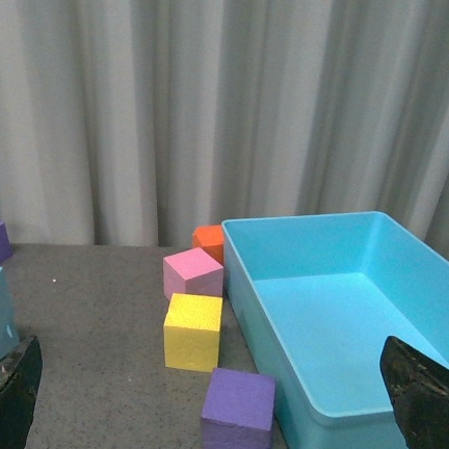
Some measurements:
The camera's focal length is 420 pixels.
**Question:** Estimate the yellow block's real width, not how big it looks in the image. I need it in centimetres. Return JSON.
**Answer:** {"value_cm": 5.7}

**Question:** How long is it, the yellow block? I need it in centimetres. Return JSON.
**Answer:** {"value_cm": 8.2}

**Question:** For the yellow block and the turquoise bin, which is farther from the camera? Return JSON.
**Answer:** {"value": "turquoise bin"}

